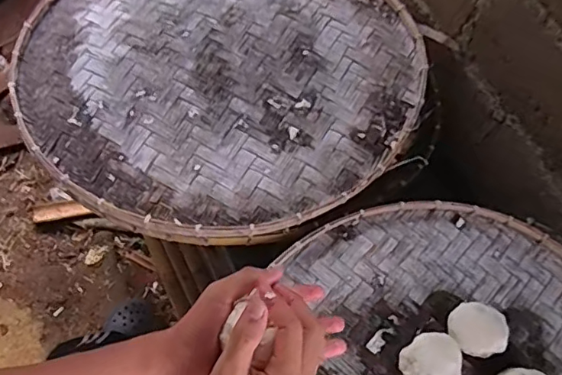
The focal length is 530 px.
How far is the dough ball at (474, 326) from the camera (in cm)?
78.3
